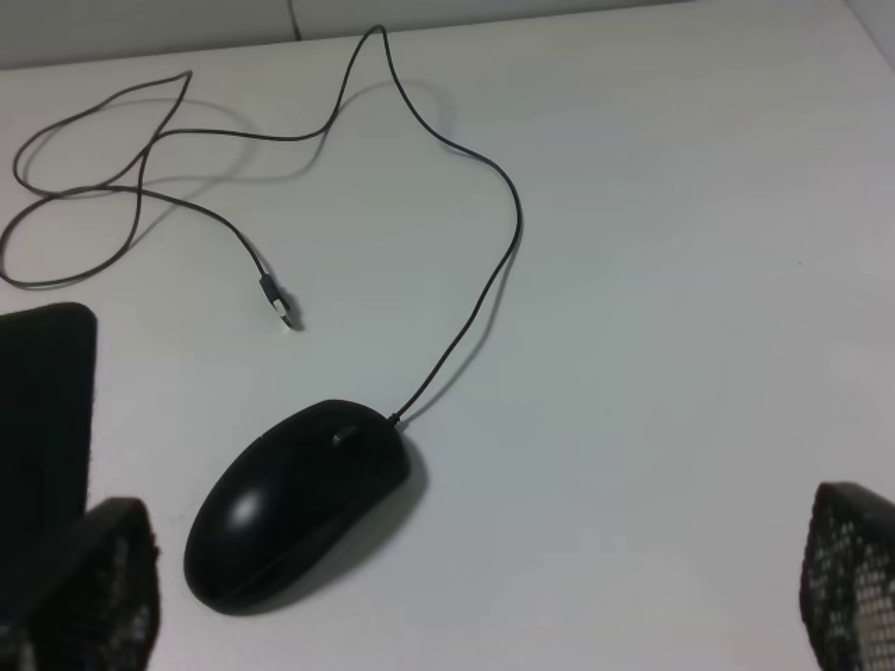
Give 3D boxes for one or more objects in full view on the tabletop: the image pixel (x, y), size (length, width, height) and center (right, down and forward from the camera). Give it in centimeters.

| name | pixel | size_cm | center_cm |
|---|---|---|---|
| black computer mouse | [284, 502] | [10.8, 5.3, 4.1] | [-6.9, 7.6, 38.5] |

